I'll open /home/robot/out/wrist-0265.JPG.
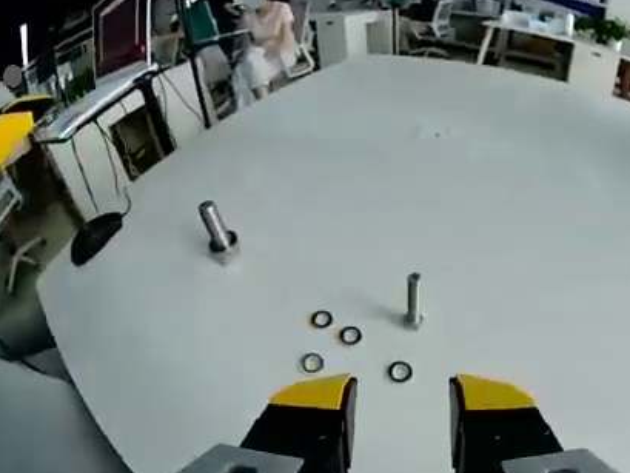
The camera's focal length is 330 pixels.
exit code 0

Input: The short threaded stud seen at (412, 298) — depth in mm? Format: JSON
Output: {"result_mm": 221}
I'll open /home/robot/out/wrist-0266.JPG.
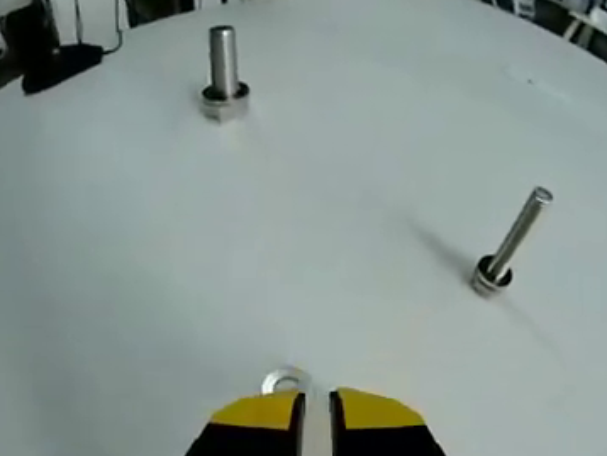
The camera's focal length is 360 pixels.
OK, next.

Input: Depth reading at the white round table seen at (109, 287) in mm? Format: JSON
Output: {"result_mm": 152}
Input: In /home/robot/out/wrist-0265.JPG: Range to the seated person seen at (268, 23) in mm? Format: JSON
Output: {"result_mm": 1963}
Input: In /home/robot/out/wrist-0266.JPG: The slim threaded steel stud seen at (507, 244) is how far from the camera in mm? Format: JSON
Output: {"result_mm": 137}
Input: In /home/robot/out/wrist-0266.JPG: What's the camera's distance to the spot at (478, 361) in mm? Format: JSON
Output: {"result_mm": 134}
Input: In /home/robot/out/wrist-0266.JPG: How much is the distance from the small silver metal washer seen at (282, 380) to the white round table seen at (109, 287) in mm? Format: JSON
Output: {"result_mm": 93}
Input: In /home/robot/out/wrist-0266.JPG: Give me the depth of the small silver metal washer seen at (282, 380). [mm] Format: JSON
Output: {"result_mm": 129}
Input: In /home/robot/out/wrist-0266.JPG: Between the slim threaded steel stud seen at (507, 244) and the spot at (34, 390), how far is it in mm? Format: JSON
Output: {"result_mm": 218}
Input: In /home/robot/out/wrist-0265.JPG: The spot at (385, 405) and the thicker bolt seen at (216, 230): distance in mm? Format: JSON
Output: {"result_mm": 227}
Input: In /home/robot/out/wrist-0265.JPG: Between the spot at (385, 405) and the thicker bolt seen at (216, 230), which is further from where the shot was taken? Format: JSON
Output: {"result": "thicker bolt seen at (216, 230)"}
